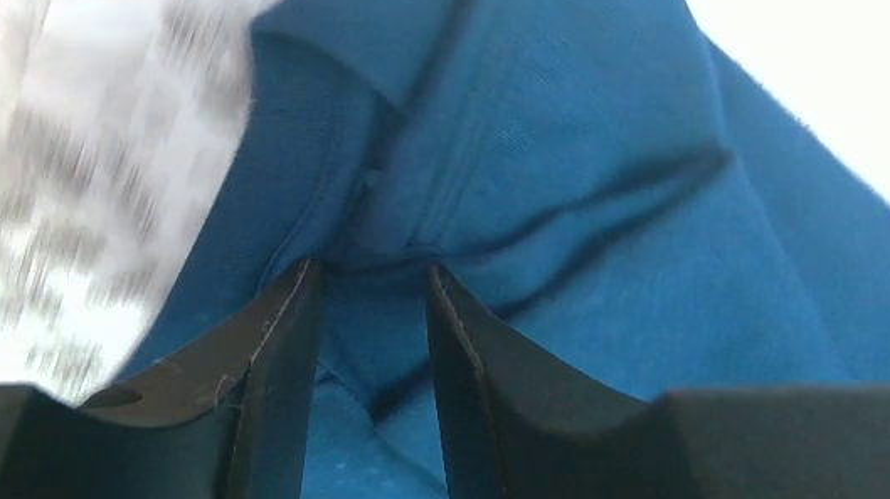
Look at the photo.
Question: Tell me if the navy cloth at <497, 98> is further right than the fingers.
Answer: Yes.

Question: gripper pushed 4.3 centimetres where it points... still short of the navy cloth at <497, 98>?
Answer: No.

